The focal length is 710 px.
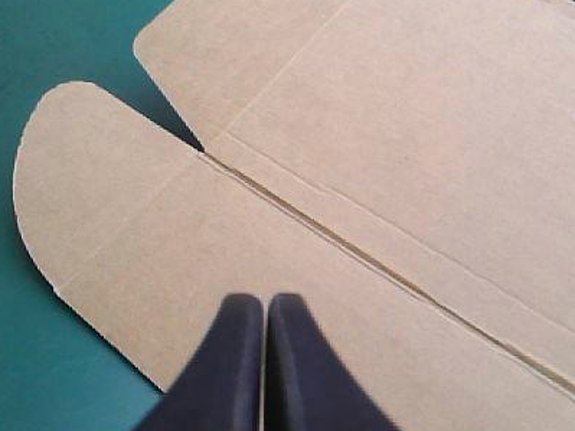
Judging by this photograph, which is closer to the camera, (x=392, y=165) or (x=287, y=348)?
(x=287, y=348)

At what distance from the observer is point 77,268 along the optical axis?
1.081 ft

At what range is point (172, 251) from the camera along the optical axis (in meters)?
0.325

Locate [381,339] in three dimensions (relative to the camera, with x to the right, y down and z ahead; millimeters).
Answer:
(37, 49, 293)

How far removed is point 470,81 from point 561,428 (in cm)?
16.5

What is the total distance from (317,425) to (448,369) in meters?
0.213

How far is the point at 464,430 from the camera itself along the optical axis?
0.272m

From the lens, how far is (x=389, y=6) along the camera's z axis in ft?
1.267

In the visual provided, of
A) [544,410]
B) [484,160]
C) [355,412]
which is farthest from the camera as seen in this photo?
[484,160]

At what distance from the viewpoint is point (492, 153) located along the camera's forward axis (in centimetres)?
33.1

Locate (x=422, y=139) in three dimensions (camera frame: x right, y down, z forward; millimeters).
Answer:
(64, -36, 340)

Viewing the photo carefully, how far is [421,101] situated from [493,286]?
100mm

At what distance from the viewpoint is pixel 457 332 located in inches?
11.45

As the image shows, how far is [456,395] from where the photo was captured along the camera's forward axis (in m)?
0.278

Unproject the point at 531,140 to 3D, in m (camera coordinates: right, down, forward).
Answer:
(0.111, -0.035, 0.332)

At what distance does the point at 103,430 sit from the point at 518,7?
0.935 feet

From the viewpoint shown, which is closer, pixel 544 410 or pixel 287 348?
pixel 287 348

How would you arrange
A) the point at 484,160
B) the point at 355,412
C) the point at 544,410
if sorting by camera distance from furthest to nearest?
the point at 484,160, the point at 544,410, the point at 355,412

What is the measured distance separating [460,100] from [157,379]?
0.628 feet

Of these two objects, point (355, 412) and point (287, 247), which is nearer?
point (355, 412)

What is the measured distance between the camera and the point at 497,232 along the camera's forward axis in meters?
0.311

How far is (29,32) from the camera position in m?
0.487

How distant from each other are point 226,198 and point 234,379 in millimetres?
247
